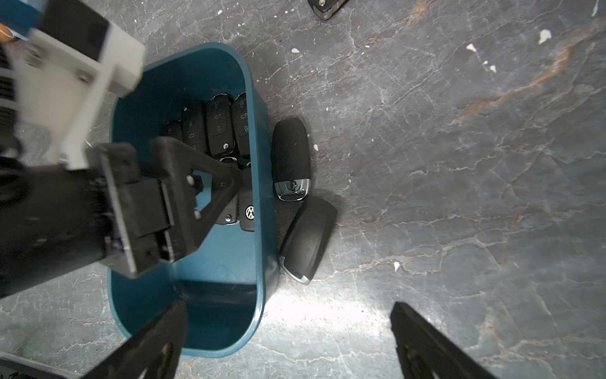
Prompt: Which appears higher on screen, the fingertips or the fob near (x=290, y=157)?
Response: the fob near (x=290, y=157)

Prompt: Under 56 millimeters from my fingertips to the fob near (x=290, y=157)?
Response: no

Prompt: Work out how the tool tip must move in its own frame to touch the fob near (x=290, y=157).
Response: left: 3 millimeters / up: 21 millimeters / forward: 137 millimeters

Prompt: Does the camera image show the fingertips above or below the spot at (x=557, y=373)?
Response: above

